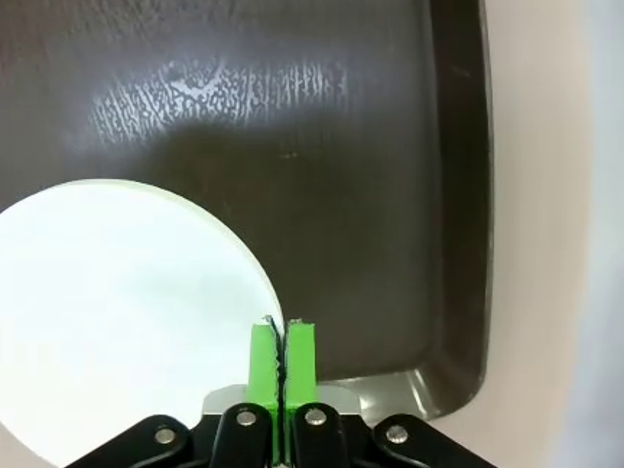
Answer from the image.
The distance between the camera and pixel <327, 184> comes out to 0.256 m.
As the crow flies, pixel <302, 71> to pixel <280, 195> is 0.061 m.
As far as I can tell, pixel <51, 57> is 0.227 m from the camera.
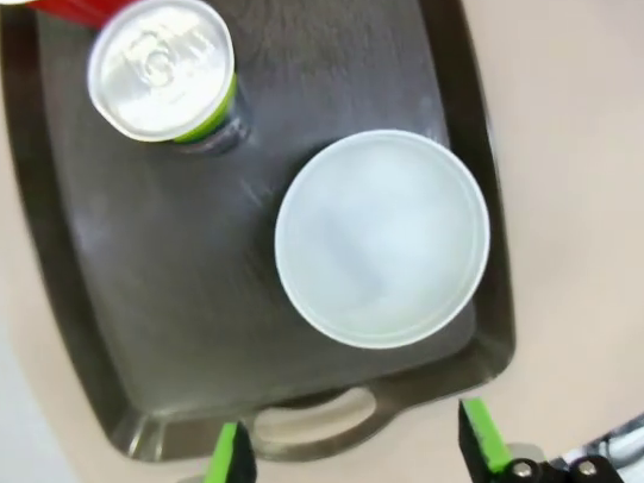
The distance between the camera and pixel <229, 177> comes out to 0.236 m.
As the crow flies, pixel <104, 120> to pixel <343, 274> is 0.166 m.
As far as I can tell, pixel <41, 327> is 0.238 m from the camera.
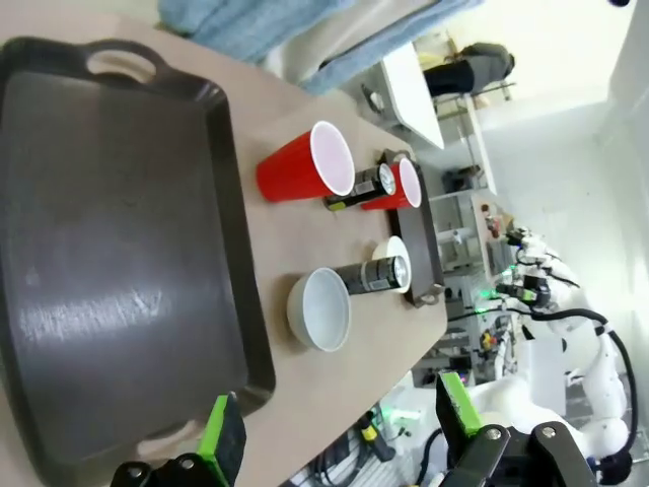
The distance between the camera and pixel <140, 312> comes out to 0.315 m.
As the crow flies, pixel <601, 131> to pixel <147, 457> is 4.826 m.
As far as I can tell, pixel <619, 143> is 3.102 m from the camera.
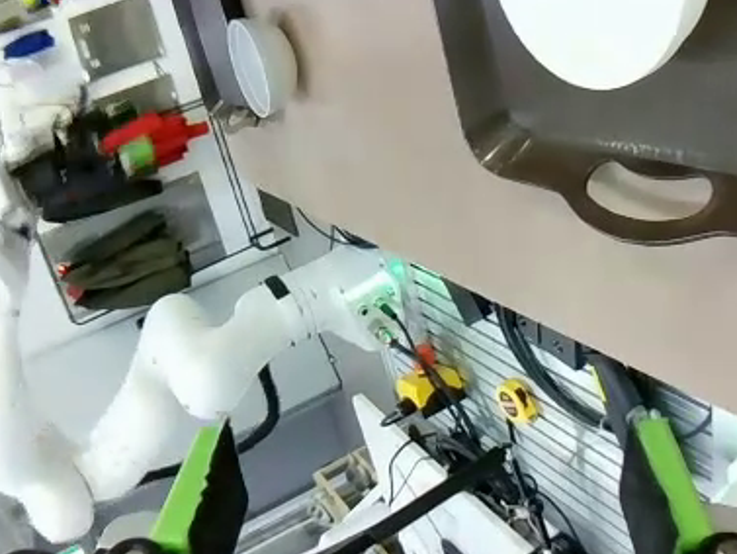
The distance between the camera and pixel <440, 12> comes out to 0.418 m.
As the crow flies, pixel <114, 83> to pixel <632, 230> is 4.279 m.
As far as I can tell, pixel <632, 230> is 0.332 m from the camera.
